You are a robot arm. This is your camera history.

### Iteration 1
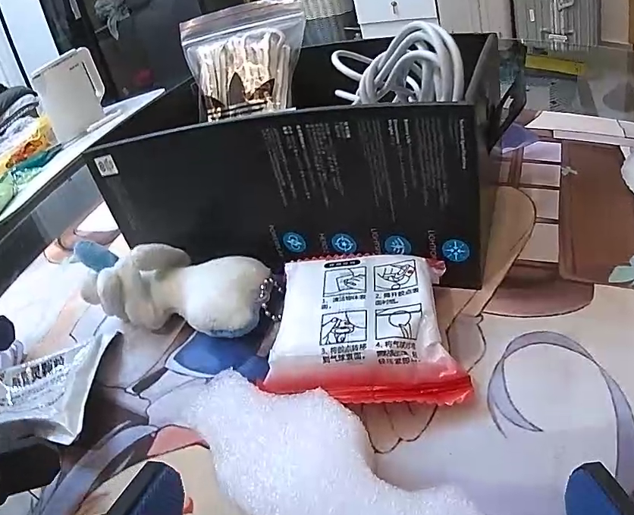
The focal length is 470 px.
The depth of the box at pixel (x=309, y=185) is one hundred seventy millimetres.
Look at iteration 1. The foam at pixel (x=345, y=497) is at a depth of ninety-seven millimetres.

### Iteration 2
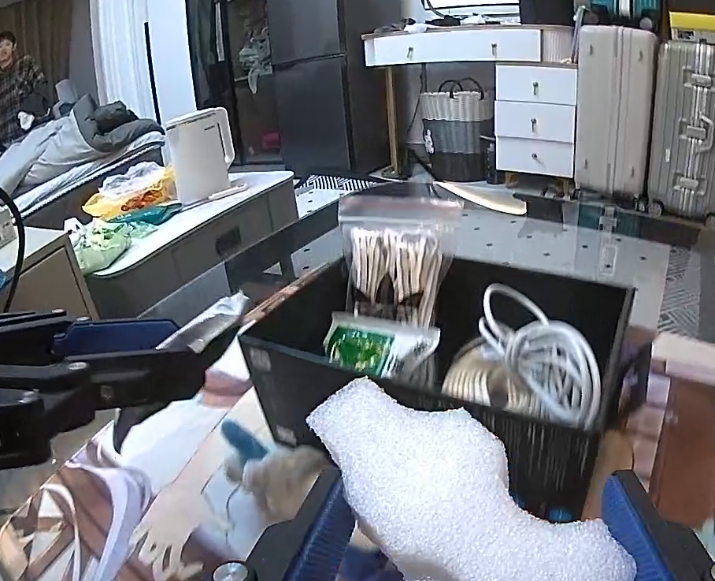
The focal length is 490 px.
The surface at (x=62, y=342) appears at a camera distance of one hundred eighty-five millimetres.
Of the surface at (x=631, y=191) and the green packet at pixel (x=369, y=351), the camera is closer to the green packet at pixel (x=369, y=351).
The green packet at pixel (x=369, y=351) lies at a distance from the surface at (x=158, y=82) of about three thousand five hundred fifty-five millimetres.
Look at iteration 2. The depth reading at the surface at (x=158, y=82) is three thousand eighty-seven millimetres.
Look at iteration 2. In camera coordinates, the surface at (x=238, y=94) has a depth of two thousand seven hundred seventy-seven millimetres.
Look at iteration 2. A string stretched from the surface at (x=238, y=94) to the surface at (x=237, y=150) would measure three hundred seventy-four millimetres.
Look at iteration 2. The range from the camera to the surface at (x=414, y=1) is two thousand two hundred fifty-four millimetres.
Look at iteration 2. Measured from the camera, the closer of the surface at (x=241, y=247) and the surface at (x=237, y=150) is the surface at (x=241, y=247).
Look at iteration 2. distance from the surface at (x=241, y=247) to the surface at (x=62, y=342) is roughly nine hundred sixty-six millimetres
